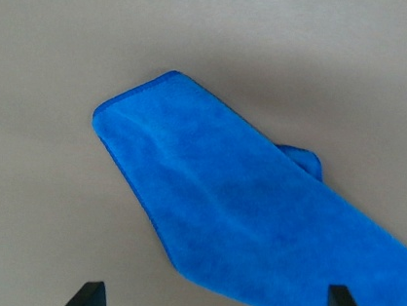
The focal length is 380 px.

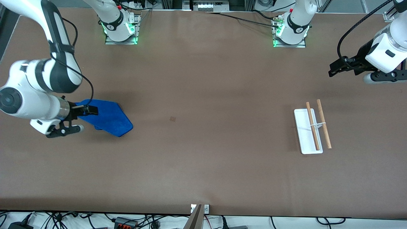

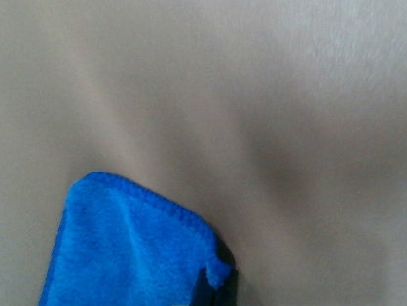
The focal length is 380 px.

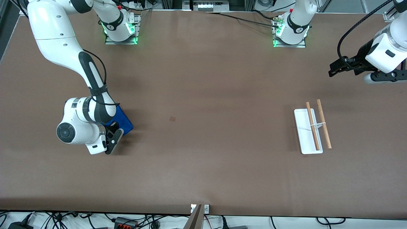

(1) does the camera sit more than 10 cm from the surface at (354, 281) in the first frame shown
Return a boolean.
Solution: True
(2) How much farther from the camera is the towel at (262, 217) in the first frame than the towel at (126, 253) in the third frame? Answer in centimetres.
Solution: 15.8 cm.
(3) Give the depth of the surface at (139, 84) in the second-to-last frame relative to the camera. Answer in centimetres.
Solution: Roughly 15.8 cm.
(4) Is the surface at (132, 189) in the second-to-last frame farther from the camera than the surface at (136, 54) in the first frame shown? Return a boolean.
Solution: False
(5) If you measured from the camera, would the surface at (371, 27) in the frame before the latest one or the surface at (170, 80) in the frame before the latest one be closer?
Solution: The surface at (371, 27) in the frame before the latest one.
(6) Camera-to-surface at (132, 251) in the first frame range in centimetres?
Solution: Roughly 36.7 cm.
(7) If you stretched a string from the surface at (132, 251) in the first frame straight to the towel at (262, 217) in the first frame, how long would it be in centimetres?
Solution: Roughly 13.0 cm.
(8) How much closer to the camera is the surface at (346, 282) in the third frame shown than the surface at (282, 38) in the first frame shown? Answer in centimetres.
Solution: 14.3 cm.
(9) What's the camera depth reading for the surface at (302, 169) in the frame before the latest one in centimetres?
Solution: Roughly 14.0 cm.
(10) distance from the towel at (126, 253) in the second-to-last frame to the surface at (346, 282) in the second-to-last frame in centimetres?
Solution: Roughly 9.5 cm.
